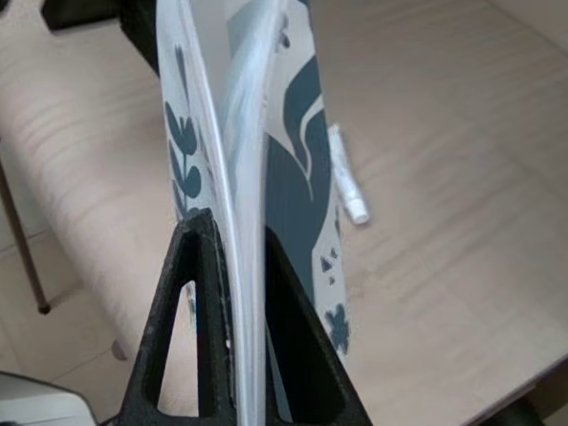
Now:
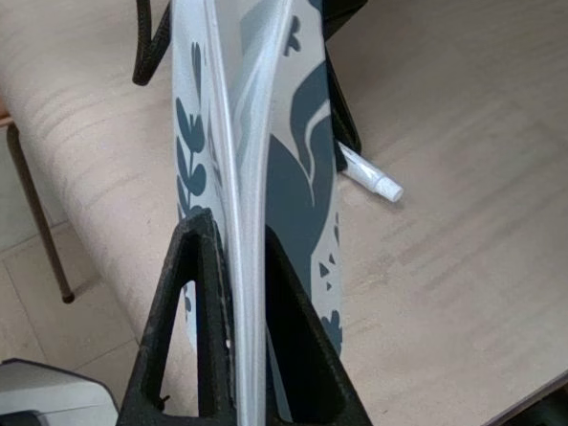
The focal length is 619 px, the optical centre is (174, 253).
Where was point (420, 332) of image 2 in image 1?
[395, 343]
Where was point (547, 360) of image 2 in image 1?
[512, 369]
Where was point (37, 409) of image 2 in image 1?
[15, 420]
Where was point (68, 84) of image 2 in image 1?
[56, 102]
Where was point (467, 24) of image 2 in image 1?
[436, 51]
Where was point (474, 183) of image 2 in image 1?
[444, 202]
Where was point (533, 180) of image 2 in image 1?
[498, 200]
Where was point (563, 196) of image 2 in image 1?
[526, 215]
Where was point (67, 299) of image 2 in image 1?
[43, 310]
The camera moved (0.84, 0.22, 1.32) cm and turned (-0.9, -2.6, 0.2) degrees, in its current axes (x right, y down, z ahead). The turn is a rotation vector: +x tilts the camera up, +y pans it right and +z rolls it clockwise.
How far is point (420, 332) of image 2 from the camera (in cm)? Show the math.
In image 1: (395, 343)
Lens distortion: small
With the camera's turn undone = (395, 343) rotated by (0.9, 2.6, -0.2) degrees = (427, 334)
Disparity in x = 427 - 420 = 7 px, too small to triangulate
Depth ≈ 28.4 cm
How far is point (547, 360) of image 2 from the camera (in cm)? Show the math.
In image 1: (512, 369)
Lens distortion: small
With the camera's turn undone = (512, 369) rotated by (0.9, 2.6, -0.2) degrees = (549, 361)
Disparity in x = 549 - 547 = 2 px, too small to triangulate
Depth ≈ 27.0 cm
